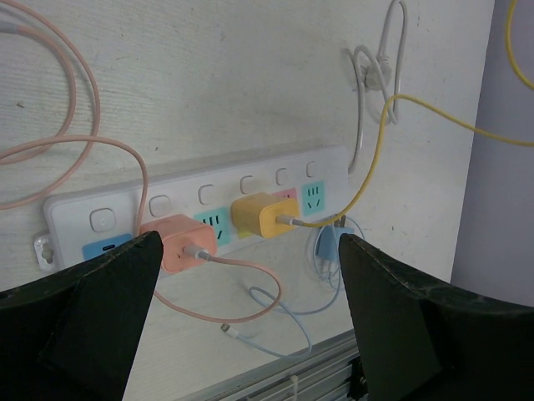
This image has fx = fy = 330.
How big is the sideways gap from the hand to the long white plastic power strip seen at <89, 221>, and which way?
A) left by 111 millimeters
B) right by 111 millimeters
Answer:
A)
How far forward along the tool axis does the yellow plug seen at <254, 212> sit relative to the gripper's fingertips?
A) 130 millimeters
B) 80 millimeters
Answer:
B)
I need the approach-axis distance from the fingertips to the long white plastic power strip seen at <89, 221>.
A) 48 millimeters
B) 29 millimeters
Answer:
A)
